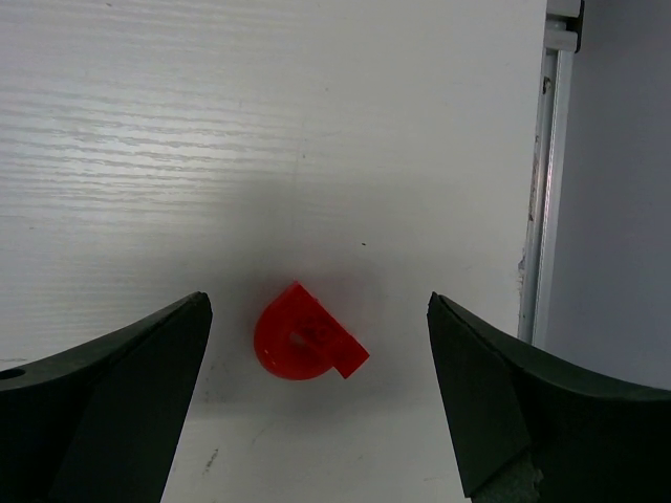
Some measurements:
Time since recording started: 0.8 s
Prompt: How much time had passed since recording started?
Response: 0.8 s

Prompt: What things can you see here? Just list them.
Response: Red rounded piece, pale tabletop, metal rail, grey surface, two dark gripper fingers

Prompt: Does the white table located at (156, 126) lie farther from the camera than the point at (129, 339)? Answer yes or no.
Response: yes

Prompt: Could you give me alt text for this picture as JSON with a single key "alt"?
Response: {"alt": "A small red plastic piece on a pale tabletop between two dark gripper fingers"}

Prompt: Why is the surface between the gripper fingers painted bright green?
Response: It isn't green; the surface is a pale white or grey.

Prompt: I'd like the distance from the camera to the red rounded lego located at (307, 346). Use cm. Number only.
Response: 19.0

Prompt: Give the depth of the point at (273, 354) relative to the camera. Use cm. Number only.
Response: 18.6

